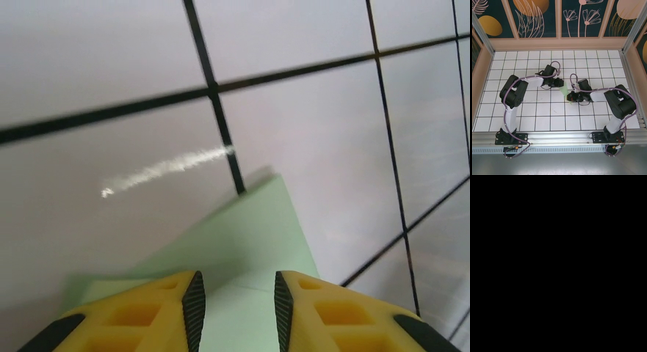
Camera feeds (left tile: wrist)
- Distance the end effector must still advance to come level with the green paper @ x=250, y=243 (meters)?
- The green paper @ x=250, y=243 is 0.016 m ahead.
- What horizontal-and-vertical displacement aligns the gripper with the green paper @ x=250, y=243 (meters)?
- Roughly 0.005 m to the right and 0.003 m up.
